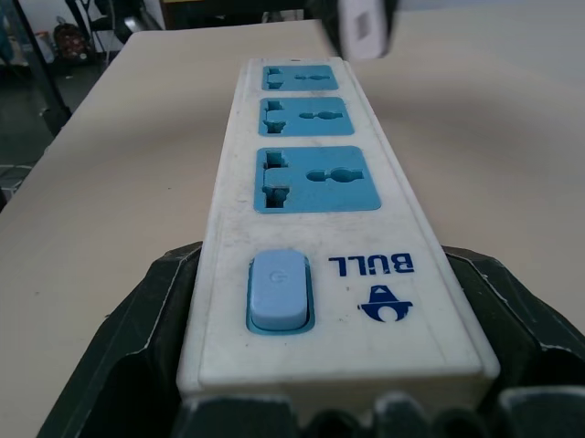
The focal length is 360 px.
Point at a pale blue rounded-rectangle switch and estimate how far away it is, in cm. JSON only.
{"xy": [279, 301], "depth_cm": 6.5}
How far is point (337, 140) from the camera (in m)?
0.119
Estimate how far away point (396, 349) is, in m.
0.061
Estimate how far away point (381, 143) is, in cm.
11.8
